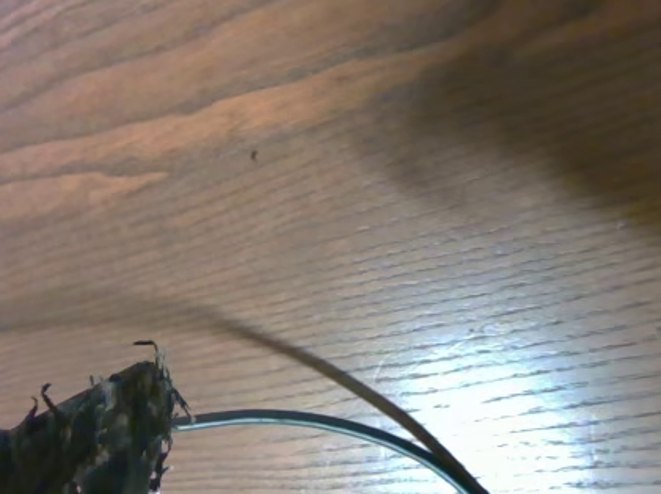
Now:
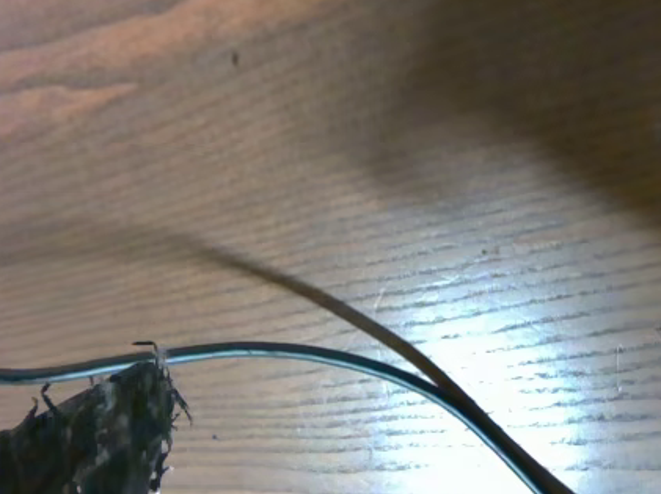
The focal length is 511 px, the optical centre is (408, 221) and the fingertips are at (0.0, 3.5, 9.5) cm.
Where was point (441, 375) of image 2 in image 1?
[434, 442]
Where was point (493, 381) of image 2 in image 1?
[481, 448]
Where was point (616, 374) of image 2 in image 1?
[591, 443]
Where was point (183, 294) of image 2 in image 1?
[199, 361]
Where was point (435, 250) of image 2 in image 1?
[428, 327]
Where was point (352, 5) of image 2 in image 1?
[356, 113]
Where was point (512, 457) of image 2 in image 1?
out of view
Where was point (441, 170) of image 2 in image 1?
[434, 256]
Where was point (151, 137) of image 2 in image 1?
[177, 219]
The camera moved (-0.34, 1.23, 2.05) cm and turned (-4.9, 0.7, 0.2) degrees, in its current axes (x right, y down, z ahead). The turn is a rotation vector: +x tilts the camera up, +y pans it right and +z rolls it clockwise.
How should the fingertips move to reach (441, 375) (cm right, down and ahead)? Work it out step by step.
In image 1: (434, 442)
Lens distortion: small
Without the rotation = (434, 442) rotated by (4.9, -0.7, -0.2) degrees = (428, 392)
Shift in y = 392 - 375 = 17 px
Pixels from centre = 392 - 221 = 171 px
Depth = (focal length * move down - pixels from centre * move ahead) / shift = (511 * 1.23 - 171 * 2.05) / 17 = (628.53 - 350.55) / 17 = 277.98 / 17 = 16.4 cm
Right of the camera = (x - centre x) * depth / focal length = (441 - 408) * 16.4 / 511 = 1.1 cm
Down from the camera = (y - centre y) * depth / focal length = (375 - 221) * 16.4 / 511 = 4.9 cm
From the fingertips = (right, down, depth) - fingertips = (1.1, 4.9, 16.4) - (0.0, 3.5, 9.5) = (1.1, 1.4, 6.9) cm
Between the fingers? no
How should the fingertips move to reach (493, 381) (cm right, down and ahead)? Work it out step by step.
In image 1: (481, 448)
Lens distortion: small
Without the rotation = (481, 448) rotated by (4.9, -0.7, -0.2) degrees = (473, 397)
Shift in x = 473 - 493 = -20 px
Pixels from centre = 473 - 408 = 65 px
Depth = (focal length * move right - pixels from centre * move ahead) / shift = (511 * (-0.34) - 65 * 2.05) / (-20) = (-173.74 - 133.25) / (-20) = -306.99 / (-20) = 15.3 cm
Right of the camera = (x - centre x) * depth / focal length = (493 - 408) * 15.3 / 511 = 2.5 cm
Down from the camera = (y - centre y) * depth / focal length = (381 - 221) * 15.3 / 511 = 4.8 cm
From the fingertips = (right, down, depth) - fingertips = (2.5, 4.8, 15.3) - (0.0, 3.5, 9.5) = (2.5, 1.3, 5.8) cm
Between the fingers? no
